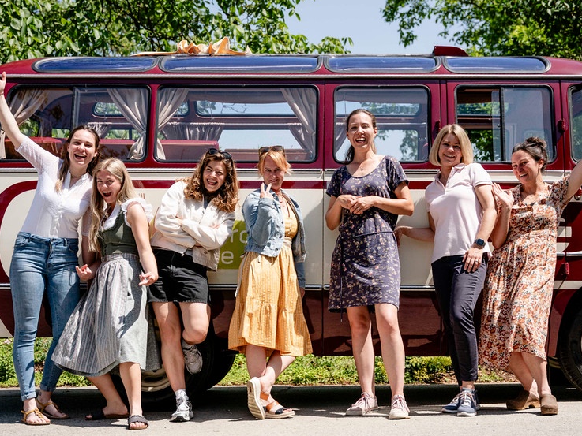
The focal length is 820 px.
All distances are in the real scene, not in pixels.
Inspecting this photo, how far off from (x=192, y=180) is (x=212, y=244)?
1.79ft

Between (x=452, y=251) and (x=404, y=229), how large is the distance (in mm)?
535

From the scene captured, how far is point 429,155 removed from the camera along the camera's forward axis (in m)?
6.60

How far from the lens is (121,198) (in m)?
6.41

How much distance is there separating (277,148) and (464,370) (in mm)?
2264

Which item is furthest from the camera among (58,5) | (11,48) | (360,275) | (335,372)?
(58,5)

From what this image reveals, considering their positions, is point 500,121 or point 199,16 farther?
point 199,16

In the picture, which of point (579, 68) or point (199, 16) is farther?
point (199, 16)

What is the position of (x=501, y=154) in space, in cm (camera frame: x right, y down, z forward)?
(179, -54, 689)

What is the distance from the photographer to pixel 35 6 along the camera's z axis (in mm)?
11485

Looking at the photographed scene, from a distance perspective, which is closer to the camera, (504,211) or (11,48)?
(504,211)

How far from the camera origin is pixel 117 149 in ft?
23.1

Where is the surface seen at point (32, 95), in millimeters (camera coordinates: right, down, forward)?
(-2213, -1057, 7132)

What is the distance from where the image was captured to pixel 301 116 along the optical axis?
7.02 metres

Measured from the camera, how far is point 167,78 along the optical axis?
23.2ft

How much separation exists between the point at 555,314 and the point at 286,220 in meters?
2.43

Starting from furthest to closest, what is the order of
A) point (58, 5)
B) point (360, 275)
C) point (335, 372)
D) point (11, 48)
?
point (58, 5), point (11, 48), point (335, 372), point (360, 275)

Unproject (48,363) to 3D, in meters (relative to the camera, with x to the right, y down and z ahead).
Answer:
(-1.95, 1.17, 6.68)

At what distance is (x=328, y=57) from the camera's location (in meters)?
7.25

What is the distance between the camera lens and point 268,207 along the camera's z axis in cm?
630

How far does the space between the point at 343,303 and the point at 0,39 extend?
6.80 meters

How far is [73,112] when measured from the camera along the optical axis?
7.08 metres

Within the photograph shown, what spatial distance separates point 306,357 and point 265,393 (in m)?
3.39
